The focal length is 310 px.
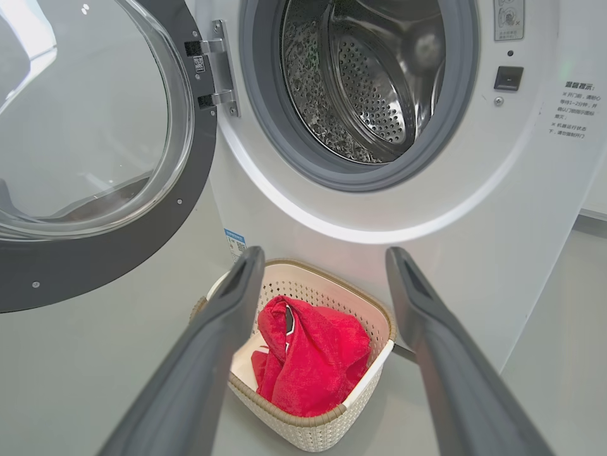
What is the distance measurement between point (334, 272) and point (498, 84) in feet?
1.150

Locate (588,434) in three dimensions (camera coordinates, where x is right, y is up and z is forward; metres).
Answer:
(0.411, -0.297, 0.415)

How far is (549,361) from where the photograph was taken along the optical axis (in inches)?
20.21

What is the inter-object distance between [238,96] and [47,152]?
260 millimetres

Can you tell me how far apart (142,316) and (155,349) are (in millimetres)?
104

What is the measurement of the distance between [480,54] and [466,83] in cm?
2.7

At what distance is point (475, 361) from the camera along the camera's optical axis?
0.207 ft

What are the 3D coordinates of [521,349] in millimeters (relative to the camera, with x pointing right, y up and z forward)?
(387, -217, 535)

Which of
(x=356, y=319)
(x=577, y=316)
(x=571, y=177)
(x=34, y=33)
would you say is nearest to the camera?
(x=571, y=177)

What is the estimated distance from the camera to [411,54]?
0.631 m

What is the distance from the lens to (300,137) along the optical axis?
19.97 inches

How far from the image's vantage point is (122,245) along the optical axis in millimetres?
450

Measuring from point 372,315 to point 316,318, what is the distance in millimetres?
100

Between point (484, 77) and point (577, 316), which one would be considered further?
point (577, 316)

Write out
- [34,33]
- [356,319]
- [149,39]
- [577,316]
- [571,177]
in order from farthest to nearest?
[577,316], [356,319], [149,39], [34,33], [571,177]

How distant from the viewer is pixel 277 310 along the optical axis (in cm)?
42.1

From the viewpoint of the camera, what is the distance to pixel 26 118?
0.327 metres

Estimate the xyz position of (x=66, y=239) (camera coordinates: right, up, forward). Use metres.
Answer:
(-0.301, -0.014, 0.395)

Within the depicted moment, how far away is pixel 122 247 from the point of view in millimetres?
451

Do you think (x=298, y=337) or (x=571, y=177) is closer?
(x=571, y=177)

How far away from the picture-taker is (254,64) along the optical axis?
1.448ft

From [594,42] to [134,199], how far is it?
1.670 ft

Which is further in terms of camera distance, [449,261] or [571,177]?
[449,261]
